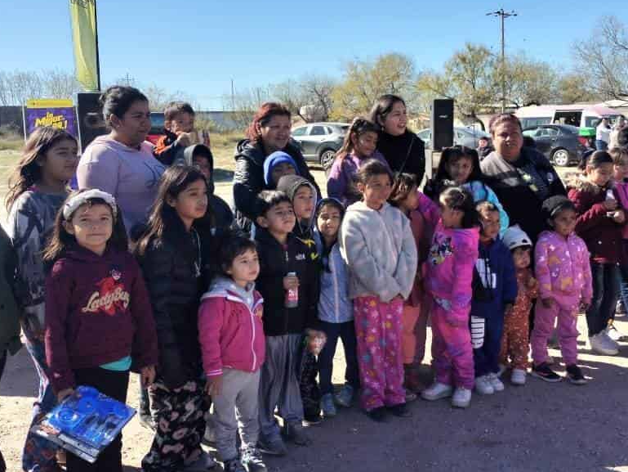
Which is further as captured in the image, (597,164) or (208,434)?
(597,164)

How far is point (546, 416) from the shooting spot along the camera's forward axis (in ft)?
11.4

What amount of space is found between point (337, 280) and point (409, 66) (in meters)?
47.0

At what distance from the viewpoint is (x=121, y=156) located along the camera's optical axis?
10.2 feet

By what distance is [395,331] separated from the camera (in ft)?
11.7

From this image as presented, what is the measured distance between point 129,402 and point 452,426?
224 centimetres

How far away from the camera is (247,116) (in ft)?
149

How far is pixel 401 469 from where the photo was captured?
3.02m

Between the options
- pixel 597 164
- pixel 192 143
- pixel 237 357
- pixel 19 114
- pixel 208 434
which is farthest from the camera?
pixel 19 114

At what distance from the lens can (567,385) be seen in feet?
12.7

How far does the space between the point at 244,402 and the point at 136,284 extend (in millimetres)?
877

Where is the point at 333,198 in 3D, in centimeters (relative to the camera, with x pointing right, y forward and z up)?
(14, 381, 27)

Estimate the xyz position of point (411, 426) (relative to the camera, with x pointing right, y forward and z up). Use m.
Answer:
(0.61, 3.45, -1.17)

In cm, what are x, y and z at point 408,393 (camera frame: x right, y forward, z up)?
(65, 380, -108)

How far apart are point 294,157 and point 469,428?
82.4 inches

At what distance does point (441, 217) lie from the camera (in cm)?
374

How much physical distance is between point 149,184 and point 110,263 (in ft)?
2.52

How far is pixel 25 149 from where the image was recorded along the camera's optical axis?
295 centimetres

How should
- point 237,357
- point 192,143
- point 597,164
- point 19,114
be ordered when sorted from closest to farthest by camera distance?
point 237,357
point 597,164
point 192,143
point 19,114

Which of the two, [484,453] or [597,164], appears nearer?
[484,453]

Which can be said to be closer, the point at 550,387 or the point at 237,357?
the point at 237,357

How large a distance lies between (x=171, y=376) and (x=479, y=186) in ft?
7.97

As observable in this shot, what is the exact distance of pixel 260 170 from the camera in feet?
12.2
